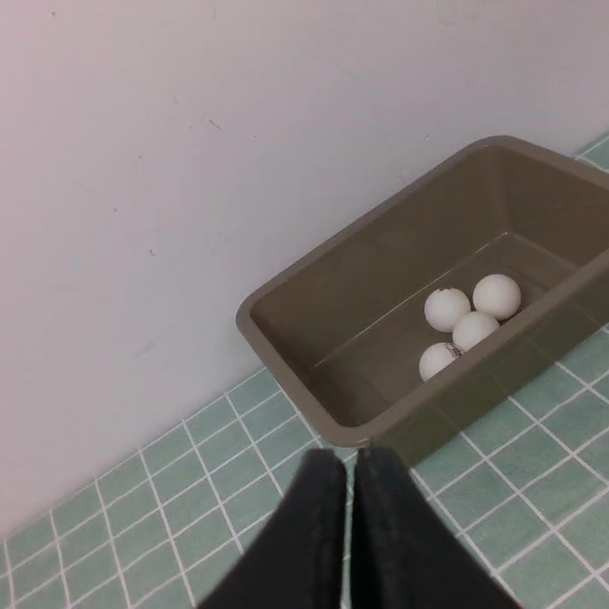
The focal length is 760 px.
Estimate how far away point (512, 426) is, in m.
0.575
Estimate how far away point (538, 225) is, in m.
0.693
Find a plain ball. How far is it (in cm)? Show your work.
Pixel: (495, 294)
Edges: (490, 314), (506, 276)
Size in pixels = √((506 − 490)² + (314 − 276)²) = 41 px
True size ≈ 3.5 cm
Depth = focal length × true size / size in pixels = 760 × 3.5 / 41 = 64.9 cm
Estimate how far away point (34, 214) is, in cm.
56.9
